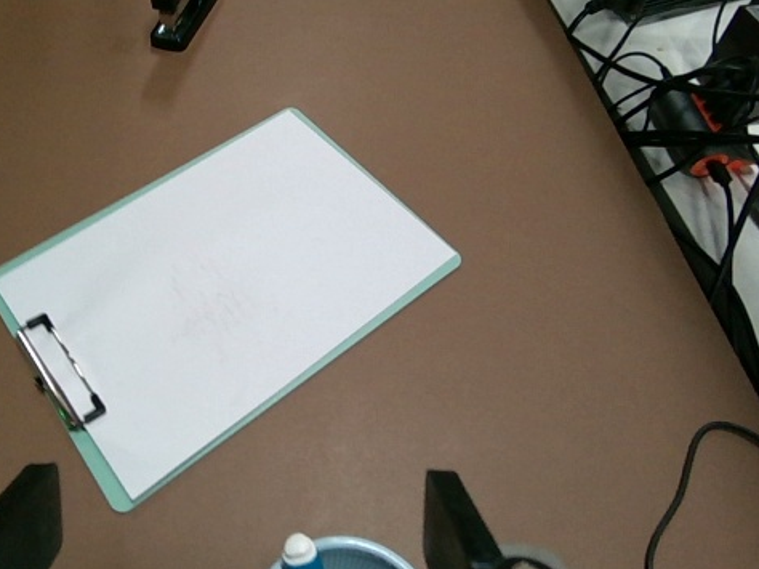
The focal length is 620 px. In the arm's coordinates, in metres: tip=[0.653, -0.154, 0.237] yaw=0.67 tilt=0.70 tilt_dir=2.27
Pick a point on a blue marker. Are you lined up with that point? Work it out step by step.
Blue marker: at (301, 560)
Spot straight below the gripper: (274, 558)
Offset right in the image ≈ 0.013 m
Offset up in the image ≈ -0.004 m
Image right, in the arm's axes = (cos(yaw), sin(yaw)) = (cos(0.67), sin(0.67)) = (0.784, 0.621)
Image up, in the arm's axes = (-sin(yaw), cos(yaw)) = (-0.621, 0.784)
Move = offset right × image right + offset up × image up = 0.013 × (0.784, 0.621) + (-0.004) × (-0.621, 0.784) = (0.013, 0.005) m
New position = tip + move = (0.653, -0.154) + (0.013, 0.005) = (0.666, -0.149) m
Length of the move = √(0.013² + 0.005²) = 0.014 m
Lined up (within 0.02 m)? 0.014 < 0.02, so yes
